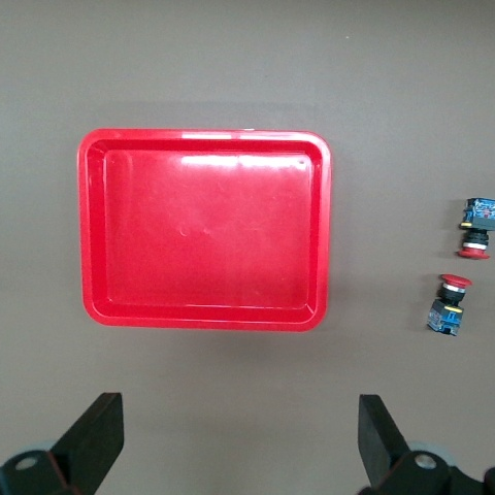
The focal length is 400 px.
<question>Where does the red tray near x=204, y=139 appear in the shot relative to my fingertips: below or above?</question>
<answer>In the shot, the red tray near x=204, y=139 is above the fingertips.</answer>
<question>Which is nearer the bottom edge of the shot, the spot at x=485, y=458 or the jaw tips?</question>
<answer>The spot at x=485, y=458 is nearer the bottom of the shot than the jaw tips.</answer>
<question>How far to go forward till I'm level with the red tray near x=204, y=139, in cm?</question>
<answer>Around 37.2 cm forward.</answer>
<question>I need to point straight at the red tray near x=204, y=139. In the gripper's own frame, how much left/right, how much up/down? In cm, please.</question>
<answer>You'd move 7.2 cm to the left and 17.6 cm up.</answer>
